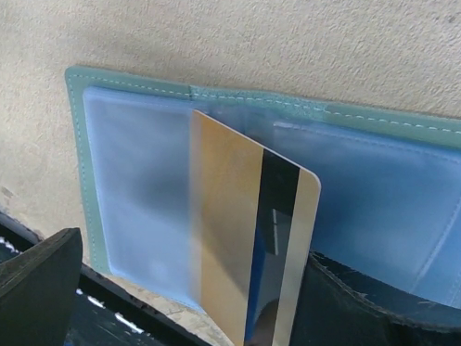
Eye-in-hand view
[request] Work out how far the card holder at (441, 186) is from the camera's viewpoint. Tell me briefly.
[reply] Roughly 11.4 centimetres.
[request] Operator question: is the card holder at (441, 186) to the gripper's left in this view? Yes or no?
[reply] no
